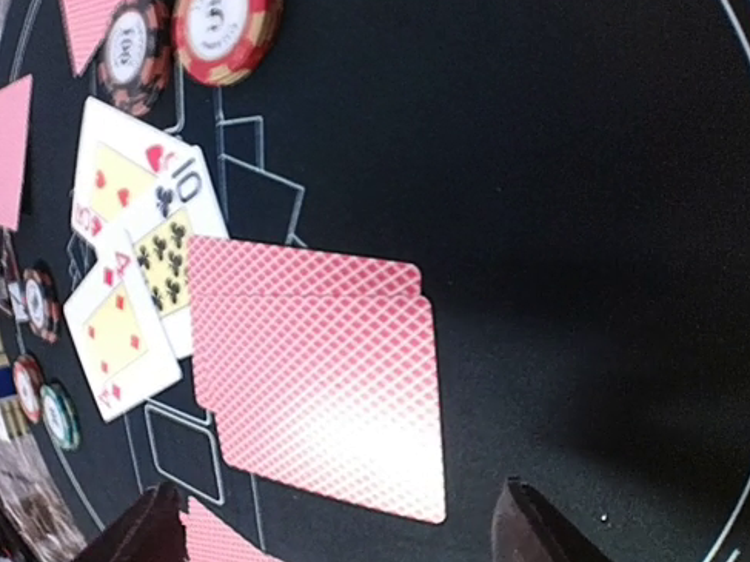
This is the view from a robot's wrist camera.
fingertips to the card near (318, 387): 2 inches
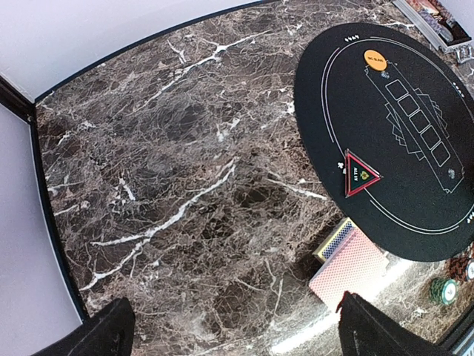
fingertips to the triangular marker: 12 inches
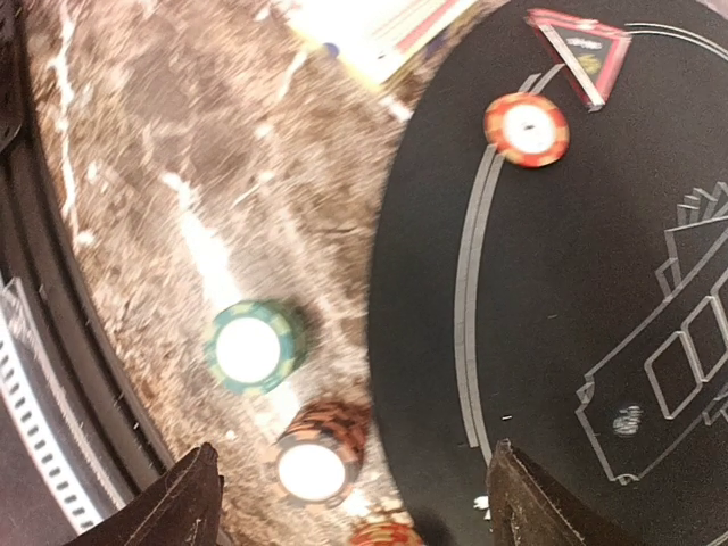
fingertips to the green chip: 3 inches
